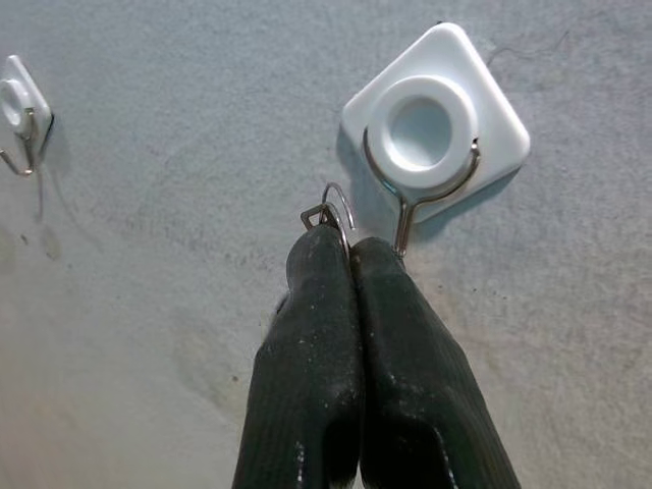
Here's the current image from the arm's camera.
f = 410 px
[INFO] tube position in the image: tube not found
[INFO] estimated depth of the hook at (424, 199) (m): 0.11
